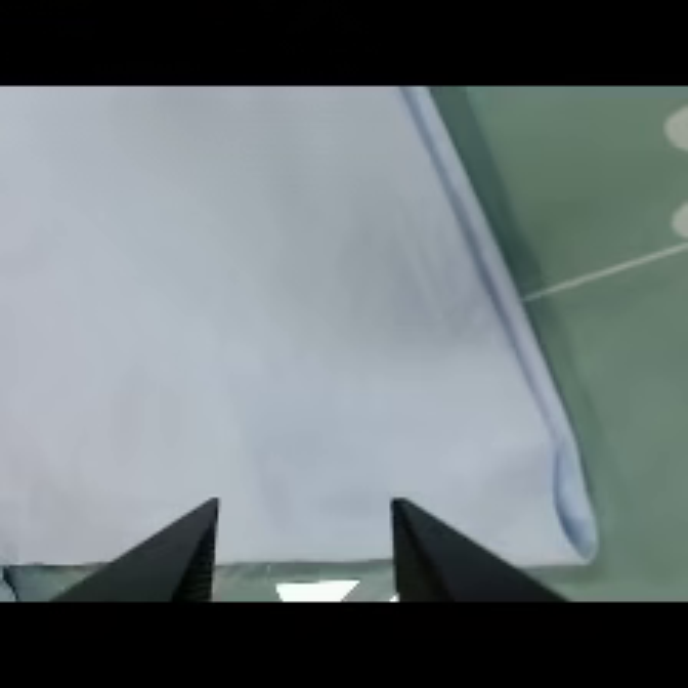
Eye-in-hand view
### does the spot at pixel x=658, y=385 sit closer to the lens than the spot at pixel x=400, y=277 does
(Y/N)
Y.

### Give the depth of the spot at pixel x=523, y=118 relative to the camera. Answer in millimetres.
186 millimeters.

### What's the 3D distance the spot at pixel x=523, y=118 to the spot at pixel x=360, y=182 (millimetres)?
54 millimeters.

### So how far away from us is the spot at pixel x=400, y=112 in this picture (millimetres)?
205 millimeters.

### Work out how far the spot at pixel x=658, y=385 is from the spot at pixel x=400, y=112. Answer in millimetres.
106 millimeters.

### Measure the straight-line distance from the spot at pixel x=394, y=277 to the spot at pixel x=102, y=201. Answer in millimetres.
140 millimeters.

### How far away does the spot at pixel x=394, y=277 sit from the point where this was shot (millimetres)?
227 millimeters.

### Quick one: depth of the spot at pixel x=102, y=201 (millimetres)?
298 millimeters.

